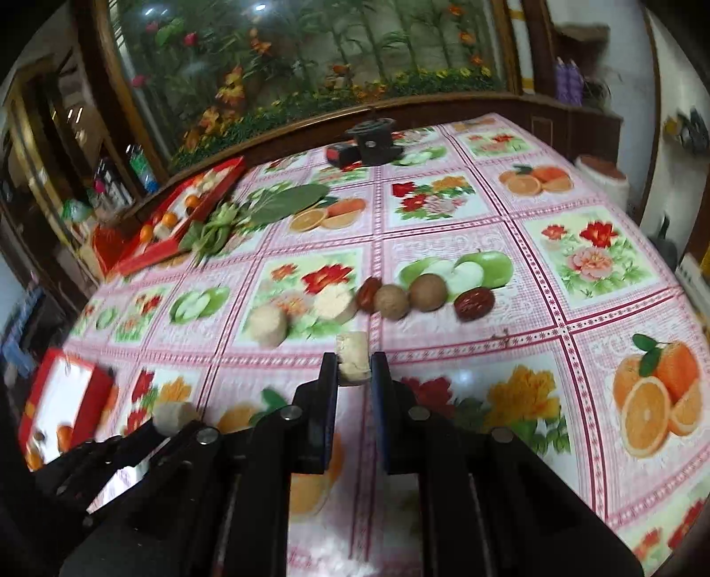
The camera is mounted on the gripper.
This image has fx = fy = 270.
Estimate the true distance between the point at x=176, y=176 and the point at x=532, y=417.
A: 157 centimeters
B: 554 centimeters
C: 295 centimeters
D: 84 centimeters
A
How far back from the lens is the point at x=377, y=170?
A: 35 centimeters
B: 55 centimeters
C: 23 centimeters
A
How far is the point at x=547, y=129 from me, looking through this camera?
A: 80 centimeters
B: 144 centimeters
A
Of the point at x=176, y=176 and the point at x=382, y=447, is the latter farther from the camera?
A: Yes
B: No
B
the depth at the point at x=532, y=417?
A: 11 centimeters
B: 17 centimeters
A
How far away does the point at x=423, y=297 sit from the point where this was shot?
A: 8 centimeters
B: 16 centimeters
B
Estimate the distance that separates the point at x=423, y=297 and the point at x=547, y=129.
A: 77 centimeters
B: 126 centimeters
B
